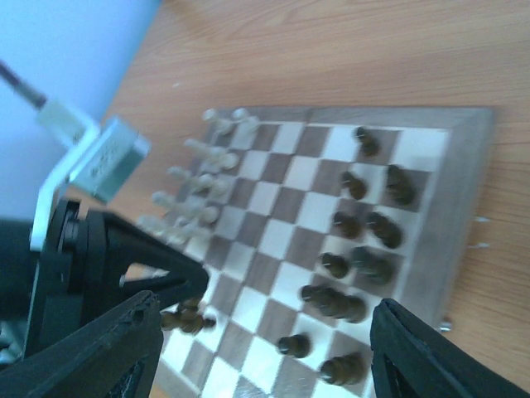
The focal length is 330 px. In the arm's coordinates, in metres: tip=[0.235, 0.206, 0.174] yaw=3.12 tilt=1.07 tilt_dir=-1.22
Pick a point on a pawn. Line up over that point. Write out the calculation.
Pawn: at (296, 346)
Spot straight below the gripper: (396, 336)
Gap right in the image ≈ -0.060 m
Gap up in the image ≈ -0.004 m
Image right, in the arm's axes = (cos(yaw), sin(yaw)) = (cos(3.12), sin(3.12)) = (-1.000, 0.022)
Image up, in the arm's axes = (-sin(yaw), cos(yaw)) = (-0.022, -1.000)
Move = gap right × image right + gap up × image up = -0.060 × (-1.000, 0.022) + (-0.004) × (-0.022, -1.000) = (0.060, 0.003) m
Target = tip + move = (0.235, 0.206) + (0.060, 0.003) = (0.295, 0.209) m
Distance to move = √(0.060² + 0.003²) = 0.060 m
Lined up before the move (within 0.02 m)? 0.060 ≥ 0.02, so no
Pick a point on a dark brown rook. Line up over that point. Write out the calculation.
Dark brown rook: at (400, 188)
Spot straight below the gripper: (396, 336)
Gap right in the image ≈ 0.024 m
Gap up in the image ≈ 0.083 m
Image right, in the arm's axes = (cos(yaw), sin(yaw)) = (cos(3.12), sin(3.12)) = (-1.000, 0.022)
Image up, in the arm's axes = (-sin(yaw), cos(yaw)) = (-0.022, -1.000)
Move = gap right × image right + gap up × image up = 0.024 × (-1.000, 0.022) + 0.083 × (-0.022, -1.000) = (-0.026, -0.082) m
Target = tip + move = (0.235, 0.206) + (-0.026, -0.082) = (0.209, 0.124) m
Distance to move = √((-0.026)² + (-0.082)²) = 0.086 m
Lined up before the move (within 0.02 m)? 0.086 ≥ 0.02, so no
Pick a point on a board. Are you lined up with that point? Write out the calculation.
Board: at (273, 230)
Spot straight below the gripper: (396, 336)
Gap right in the image ≈ -0.087 m
Gap up in the image ≈ 0.088 m
Image right, in the arm's axes = (cos(yaw), sin(yaw)) = (cos(3.12), sin(3.12)) = (-1.000, 0.022)
Image up, in the arm's axes = (-sin(yaw), cos(yaw)) = (-0.022, -1.000)
Move = gap right × image right + gap up × image up = -0.087 × (-1.000, 0.022) + 0.088 × (-0.022, -1.000) = (0.085, -0.090) m
Target = tip + move = (0.235, 0.206) + (0.085, -0.090) = (0.320, 0.116) m
Distance to move = √(0.085² + (-0.090)²) = 0.124 m
Lined up (within 0.02 m)? 0.124 ≥ 0.02, so no
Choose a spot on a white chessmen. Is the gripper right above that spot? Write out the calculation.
White chessmen: at (224, 126)
Spot straight below the gripper: (396, 336)
Gap right in the image ≈ -0.144 m
Gap up in the image ≈ 0.221 m
Image right, in the arm's axes = (cos(yaw), sin(yaw)) = (cos(3.12), sin(3.12)) = (-1.000, 0.022)
Image up, in the arm's axes = (-sin(yaw), cos(yaw)) = (-0.022, -1.000)
Move = gap right × image right + gap up × image up = -0.144 × (-1.000, 0.022) + 0.221 × (-0.022, -1.000) = (0.139, -0.224) m
Target = tip + move = (0.235, 0.206) + (0.139, -0.224) = (0.374, -0.018) m
Distance to move = √(0.139² + (-0.224)²) = 0.264 m
Lined up (within 0.02 m)? 0.264 ≥ 0.02, so no
